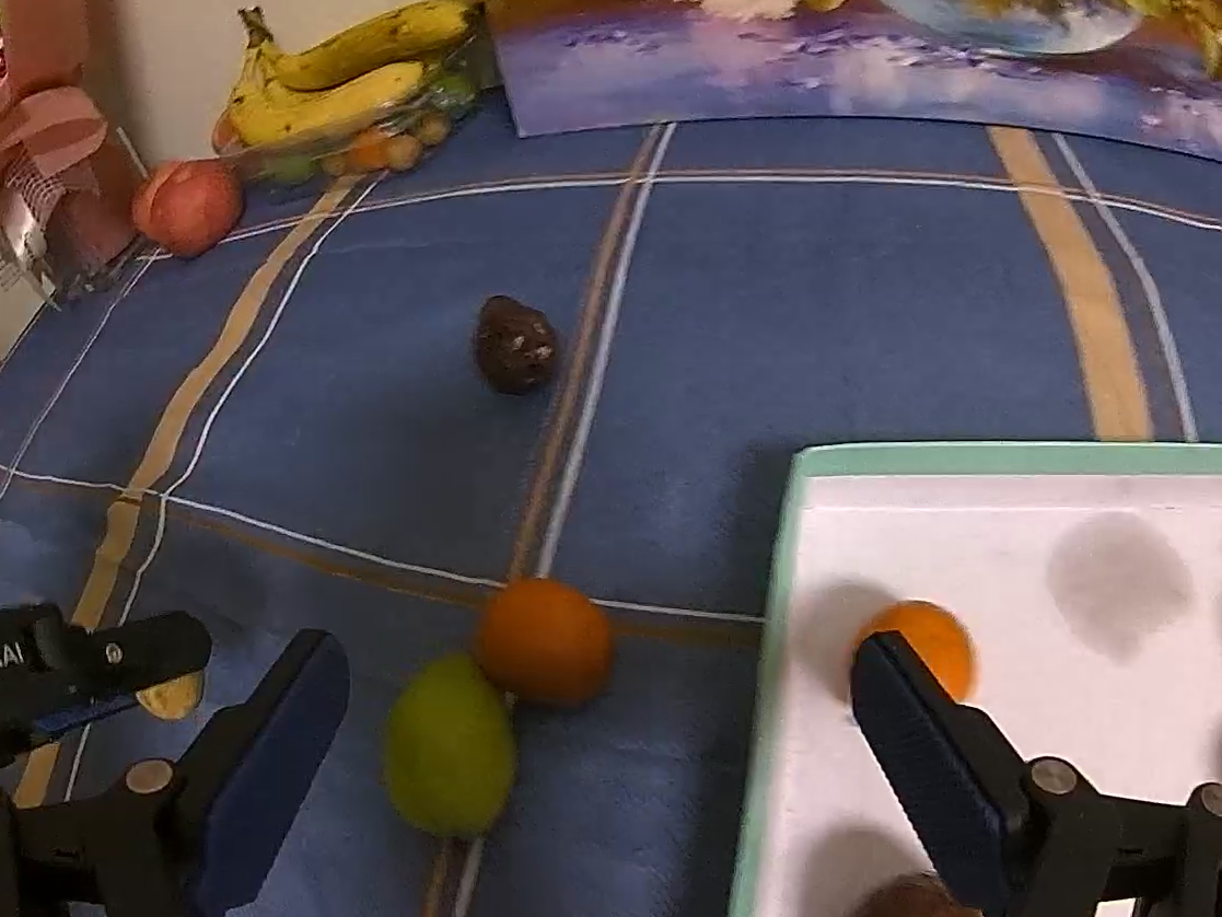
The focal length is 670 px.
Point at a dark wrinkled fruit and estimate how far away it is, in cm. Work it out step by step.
Position in the image: (514, 346)
Edge pixels: (504, 394), (526, 304)
Apparent span = √((526 − 504)² + (394 − 304)²) = 93 px
True span ≈ 3.4 cm
Distance = focal length × true span ÷ apparent span = 670 × 3.4 ÷ 93 = 24.5 cm
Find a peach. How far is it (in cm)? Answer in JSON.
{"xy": [188, 208], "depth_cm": 39.5}
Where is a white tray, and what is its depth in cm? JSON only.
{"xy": [1110, 467], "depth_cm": 15.9}
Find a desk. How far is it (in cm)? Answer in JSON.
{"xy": [817, 313], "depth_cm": 24.3}
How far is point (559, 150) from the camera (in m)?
0.364
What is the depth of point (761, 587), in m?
0.191
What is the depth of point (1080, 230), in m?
0.233
